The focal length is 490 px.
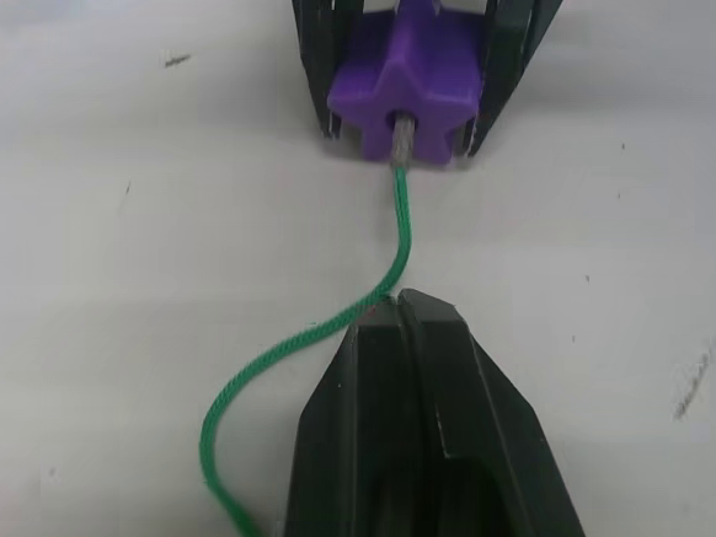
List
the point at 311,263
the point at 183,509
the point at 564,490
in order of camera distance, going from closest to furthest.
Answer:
the point at 564,490
the point at 183,509
the point at 311,263

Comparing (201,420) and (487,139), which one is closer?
(201,420)

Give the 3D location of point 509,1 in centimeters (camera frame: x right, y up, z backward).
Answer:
(3.0, 5.2, -9.4)

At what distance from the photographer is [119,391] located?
97 mm

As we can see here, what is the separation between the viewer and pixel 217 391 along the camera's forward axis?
0.096 metres

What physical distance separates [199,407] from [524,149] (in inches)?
3.73

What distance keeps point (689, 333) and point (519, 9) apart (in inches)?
2.87

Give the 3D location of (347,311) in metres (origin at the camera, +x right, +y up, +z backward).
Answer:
(-0.002, -0.009, -0.101)

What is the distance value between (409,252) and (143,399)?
6.2cm

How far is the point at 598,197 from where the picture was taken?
11.2cm

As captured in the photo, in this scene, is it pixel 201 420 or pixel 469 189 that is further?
pixel 469 189

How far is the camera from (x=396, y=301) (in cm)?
10.1

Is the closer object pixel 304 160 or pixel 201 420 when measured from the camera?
pixel 201 420

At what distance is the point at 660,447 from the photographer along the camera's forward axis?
0.088m

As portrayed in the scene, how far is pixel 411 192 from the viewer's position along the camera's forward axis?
11.5cm

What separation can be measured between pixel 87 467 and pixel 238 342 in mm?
36

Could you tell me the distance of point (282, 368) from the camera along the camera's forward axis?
0.320 feet

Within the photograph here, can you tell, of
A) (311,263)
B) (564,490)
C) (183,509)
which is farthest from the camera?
(311,263)

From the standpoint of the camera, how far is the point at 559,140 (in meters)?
0.120

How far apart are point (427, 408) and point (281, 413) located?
3.9cm

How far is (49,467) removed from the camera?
0.300ft

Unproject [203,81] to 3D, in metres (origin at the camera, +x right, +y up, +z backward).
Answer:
(-0.043, 0.053, -0.135)
